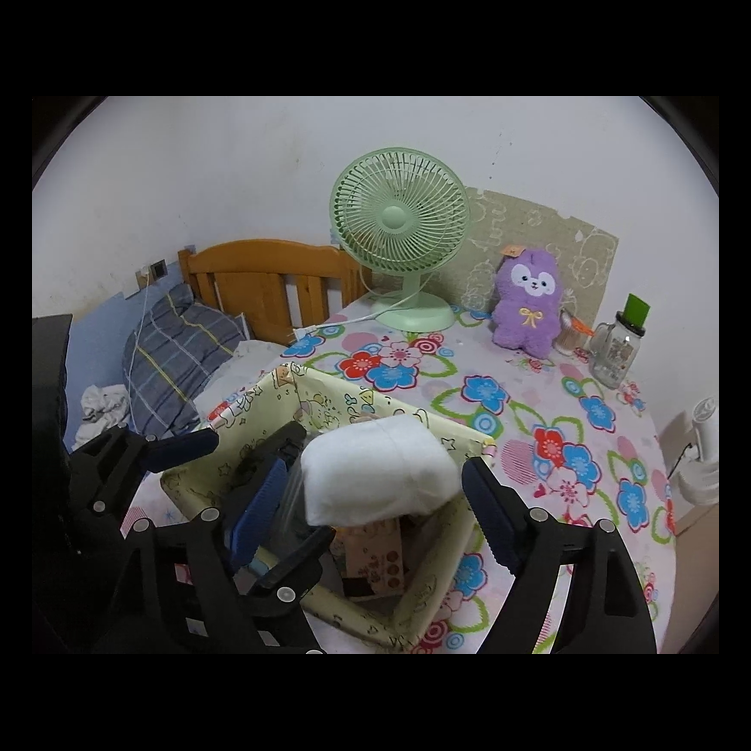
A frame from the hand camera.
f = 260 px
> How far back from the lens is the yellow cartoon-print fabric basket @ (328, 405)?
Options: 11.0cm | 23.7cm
23.7cm
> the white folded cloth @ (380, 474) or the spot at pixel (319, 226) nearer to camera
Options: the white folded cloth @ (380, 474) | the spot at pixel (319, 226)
the white folded cloth @ (380, 474)
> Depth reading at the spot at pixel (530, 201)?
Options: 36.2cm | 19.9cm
36.2cm
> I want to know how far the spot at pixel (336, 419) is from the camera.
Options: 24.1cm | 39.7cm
24.1cm
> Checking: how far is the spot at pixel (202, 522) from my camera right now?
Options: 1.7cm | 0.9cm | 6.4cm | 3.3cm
6.4cm
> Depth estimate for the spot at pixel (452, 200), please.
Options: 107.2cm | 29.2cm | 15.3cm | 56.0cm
29.2cm
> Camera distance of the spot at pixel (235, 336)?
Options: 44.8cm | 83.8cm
83.8cm
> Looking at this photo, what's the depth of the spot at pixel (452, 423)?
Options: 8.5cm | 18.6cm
18.6cm
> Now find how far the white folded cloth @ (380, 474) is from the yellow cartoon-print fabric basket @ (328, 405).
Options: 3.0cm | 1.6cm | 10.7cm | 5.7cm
10.7cm
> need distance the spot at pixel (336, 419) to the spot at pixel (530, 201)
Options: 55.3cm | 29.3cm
55.3cm
